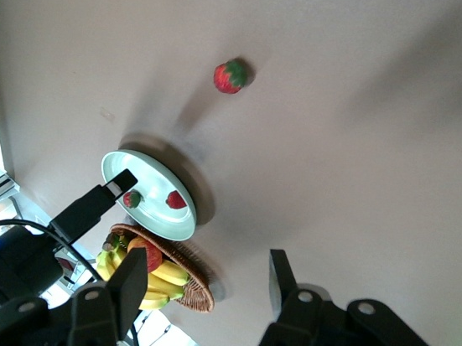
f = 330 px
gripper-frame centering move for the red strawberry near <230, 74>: right: 1 cm, then up: 11 cm
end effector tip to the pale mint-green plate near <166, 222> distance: 44 cm
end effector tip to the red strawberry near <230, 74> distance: 20 cm
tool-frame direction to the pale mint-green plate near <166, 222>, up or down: down
